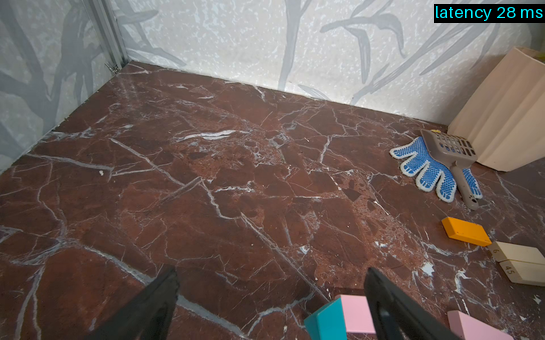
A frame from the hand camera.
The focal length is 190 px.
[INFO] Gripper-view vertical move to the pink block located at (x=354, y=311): down
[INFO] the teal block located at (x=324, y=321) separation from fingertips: 12 cm
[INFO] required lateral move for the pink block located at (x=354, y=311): right
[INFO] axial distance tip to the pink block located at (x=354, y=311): 5 cm
